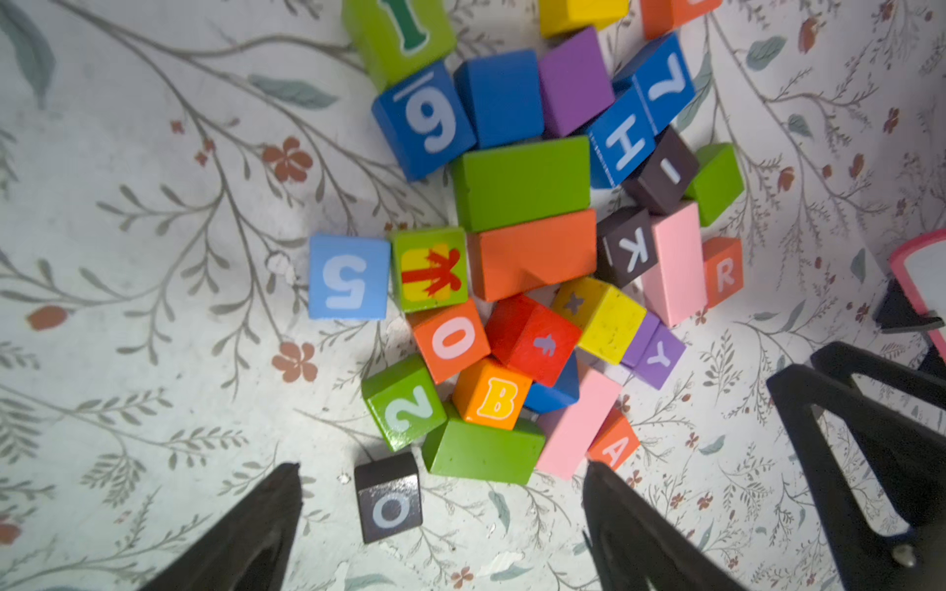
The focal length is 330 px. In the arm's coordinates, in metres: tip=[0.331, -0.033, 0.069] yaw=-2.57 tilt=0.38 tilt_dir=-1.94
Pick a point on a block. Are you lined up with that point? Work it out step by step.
Block: at (615, 448)
Going straight down, the gripper lands at: (413, 387)
Error right in the image ≈ 0.120 m
Error up in the image ≈ -0.061 m
Image right, in the arm's axes = (cos(yaw), sin(yaw)) = (cos(-2.57), sin(-2.57)) = (-0.841, -0.541)
Image up, in the arm's axes = (-sin(yaw), cos(yaw)) = (0.541, -0.841)
Move = error right * image right + error up * image up = 0.120 * (-0.841, -0.541) + (-0.061) * (0.541, -0.841) = (-0.134, -0.014) m
Goal = tip + move = (0.331, -0.033) + (-0.134, -0.014) = (0.197, -0.047) m
Length of the move = sqrt((-0.134)^2 + (-0.014)^2) = 0.135 m
Lined up (within 0.02 m)? 0.135 >= 0.02, so no
